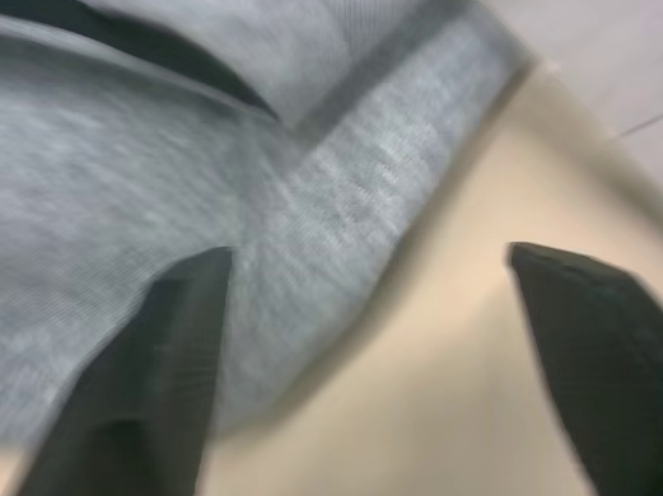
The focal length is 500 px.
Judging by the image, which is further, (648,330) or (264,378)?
(264,378)

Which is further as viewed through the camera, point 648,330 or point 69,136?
point 69,136

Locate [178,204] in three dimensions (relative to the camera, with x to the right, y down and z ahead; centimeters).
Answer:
(-3.2, -0.9, 10.3)

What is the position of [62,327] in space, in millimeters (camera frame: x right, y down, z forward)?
(-55, 16, 101)

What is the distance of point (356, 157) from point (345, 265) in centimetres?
2.4

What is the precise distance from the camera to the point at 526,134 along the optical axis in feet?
0.447

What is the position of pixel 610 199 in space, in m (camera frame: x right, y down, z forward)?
(0.076, -0.014, 0.139)

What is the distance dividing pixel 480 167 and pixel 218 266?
7.9 centimetres

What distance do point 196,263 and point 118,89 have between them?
44mm

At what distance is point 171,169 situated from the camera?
10.3cm

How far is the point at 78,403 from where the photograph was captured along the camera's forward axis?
63 millimetres

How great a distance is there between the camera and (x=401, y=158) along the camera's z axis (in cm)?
11.0

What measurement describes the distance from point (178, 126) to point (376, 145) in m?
0.042

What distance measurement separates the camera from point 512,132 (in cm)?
13.6

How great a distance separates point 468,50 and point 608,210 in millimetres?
60

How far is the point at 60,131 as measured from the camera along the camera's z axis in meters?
0.098

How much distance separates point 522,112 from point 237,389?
0.103 m

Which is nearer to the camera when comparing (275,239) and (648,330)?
(648,330)

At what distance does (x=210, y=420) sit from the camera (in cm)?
8.3

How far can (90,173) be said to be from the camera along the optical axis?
0.324 ft

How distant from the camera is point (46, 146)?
98mm
